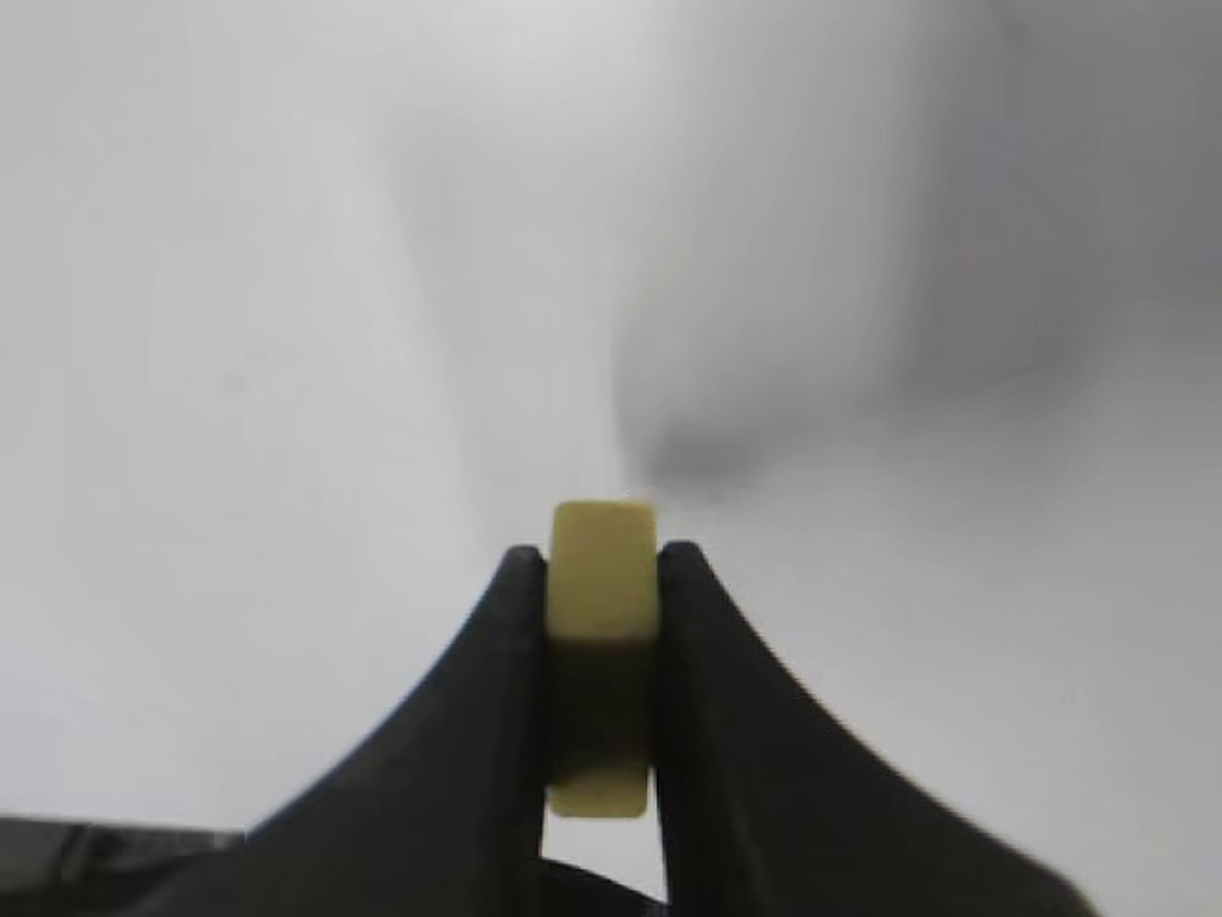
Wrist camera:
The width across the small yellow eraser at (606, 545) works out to 1.1 centimetres.
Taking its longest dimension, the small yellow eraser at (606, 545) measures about 3.6 centimetres.
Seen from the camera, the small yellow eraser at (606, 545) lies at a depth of 10.6 centimetres.
